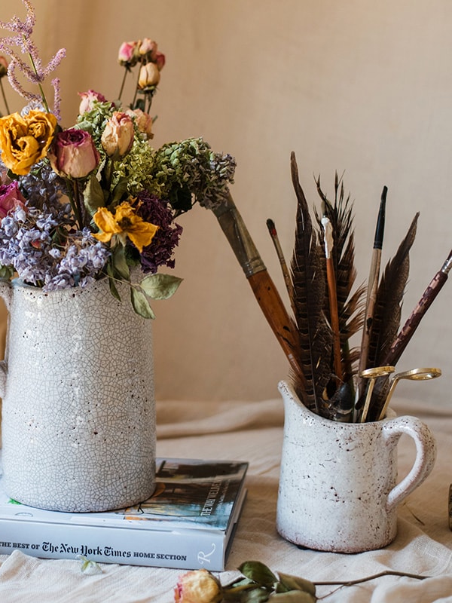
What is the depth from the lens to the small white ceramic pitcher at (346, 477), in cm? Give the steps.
Edge pixels: (287, 382), (288, 541)
Physical size across the view ≈ 16.3 cm
Size in pixels = √((288 − 287)² + (541 − 382)²) = 159 px
Focal length ≈ 850 px
Distance from the camera = focal length × physical size ÷ size in pixels = 850 × 16.3 ÷ 159 = 87.1 cm
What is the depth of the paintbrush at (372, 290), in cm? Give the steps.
Edge pixels: (386, 187), (360, 371)
Physical size across the view ≈ 19.3 cm
Size in pixels = √((386 − 360)² + (371 − 187)²) = 186 px
Distance from the camera = focal length × physical size ÷ size in pixels = 850 × 19.3 ÷ 186 = 88.2 cm
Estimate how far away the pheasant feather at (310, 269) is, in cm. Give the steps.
Edge pixels: (294, 154), (319, 415)
Physical size across the view ≈ 27.0 cm
Size in pixels = √((319 − 294)² + (415 − 154)²) = 262 px
Distance from the camera = focal length × physical size ÷ size in pixels = 850 × 27.0 ÷ 262 = 87.6 cm
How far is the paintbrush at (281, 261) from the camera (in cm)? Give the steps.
Edge pixels: (267, 218), (292, 301)
Physical size across the view ≈ 9.1 cm
Size in pixels = √((292 − 267)² + (301 − 218)²) = 87 px
Distance from the camera = focal length × physical size ÷ size in pixels = 850 × 9.1 ÷ 87 = 88.9 cm
